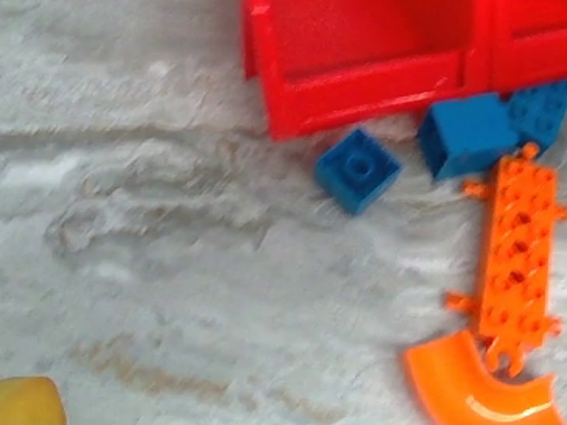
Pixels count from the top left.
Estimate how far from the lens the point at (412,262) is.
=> Approximately 309mm
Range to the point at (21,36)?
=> Approximately 346mm
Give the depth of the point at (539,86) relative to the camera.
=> Approximately 327mm
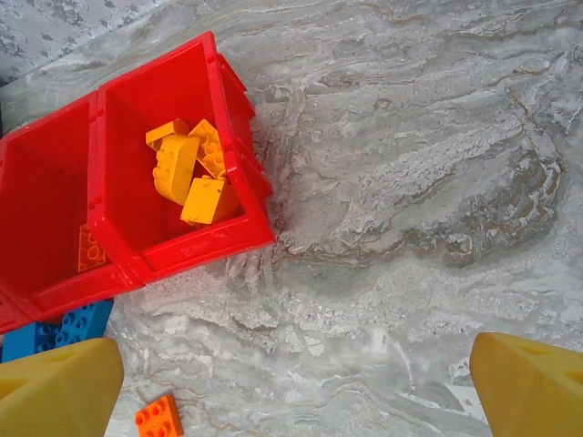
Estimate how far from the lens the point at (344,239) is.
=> Approximately 278mm
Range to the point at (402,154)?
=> Approximately 286mm
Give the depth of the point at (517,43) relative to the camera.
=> Approximately 283mm
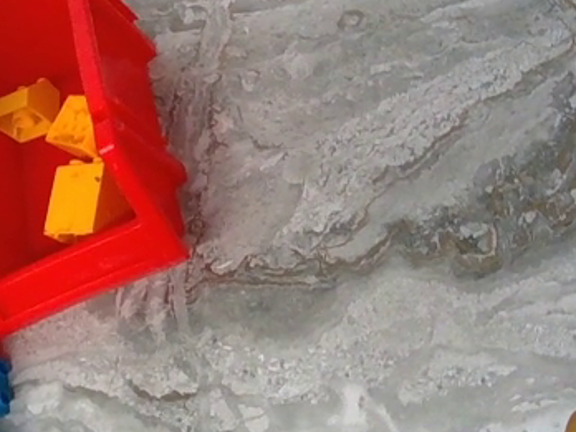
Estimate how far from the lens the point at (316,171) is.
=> Approximately 322mm
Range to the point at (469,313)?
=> Approximately 276mm
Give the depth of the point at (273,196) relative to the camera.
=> Approximately 327mm
